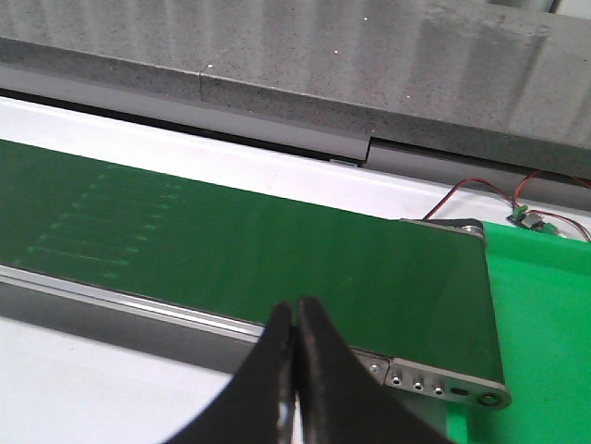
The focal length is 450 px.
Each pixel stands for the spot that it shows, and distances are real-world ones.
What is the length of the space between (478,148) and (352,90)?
0.17m

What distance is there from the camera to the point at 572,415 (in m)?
0.36

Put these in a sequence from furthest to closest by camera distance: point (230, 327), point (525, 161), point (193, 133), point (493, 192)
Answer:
point (193, 133) > point (493, 192) > point (525, 161) > point (230, 327)

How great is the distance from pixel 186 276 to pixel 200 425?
0.30 m

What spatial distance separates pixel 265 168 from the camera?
23.49 inches

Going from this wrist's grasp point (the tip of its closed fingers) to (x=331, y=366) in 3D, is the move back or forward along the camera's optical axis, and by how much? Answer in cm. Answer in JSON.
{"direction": "back", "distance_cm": 3.6}

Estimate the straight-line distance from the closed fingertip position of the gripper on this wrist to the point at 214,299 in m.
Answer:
0.23

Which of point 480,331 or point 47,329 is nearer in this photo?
point 480,331

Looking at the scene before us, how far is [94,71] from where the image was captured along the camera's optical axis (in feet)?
1.99

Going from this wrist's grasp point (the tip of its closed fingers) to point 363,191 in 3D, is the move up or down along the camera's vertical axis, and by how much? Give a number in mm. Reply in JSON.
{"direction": "up", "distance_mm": 56}

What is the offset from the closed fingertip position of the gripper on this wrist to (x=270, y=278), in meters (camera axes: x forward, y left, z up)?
(0.243, 0.021, -0.021)

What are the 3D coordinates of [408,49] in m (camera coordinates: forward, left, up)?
(0.720, -0.182, 0.254)

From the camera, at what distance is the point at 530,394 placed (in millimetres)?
372

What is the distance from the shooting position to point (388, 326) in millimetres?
334

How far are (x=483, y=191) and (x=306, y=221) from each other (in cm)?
29.8

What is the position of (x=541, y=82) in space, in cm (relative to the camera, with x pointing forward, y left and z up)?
(65.9, -35.8, 18.4)

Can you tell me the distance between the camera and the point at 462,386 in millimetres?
306

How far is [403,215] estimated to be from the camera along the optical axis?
0.54 metres

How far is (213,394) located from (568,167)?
0.47 meters

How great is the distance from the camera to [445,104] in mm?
573

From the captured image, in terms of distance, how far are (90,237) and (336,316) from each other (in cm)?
21.1

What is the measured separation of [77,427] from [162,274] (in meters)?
0.12

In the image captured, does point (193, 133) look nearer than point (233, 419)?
No

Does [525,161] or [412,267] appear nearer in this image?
[412,267]

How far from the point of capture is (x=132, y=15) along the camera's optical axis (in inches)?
28.11

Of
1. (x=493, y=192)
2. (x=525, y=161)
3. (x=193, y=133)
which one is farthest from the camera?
(x=193, y=133)

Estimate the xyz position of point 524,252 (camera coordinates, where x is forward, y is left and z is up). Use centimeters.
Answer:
(48.7, -24.6, -4.3)
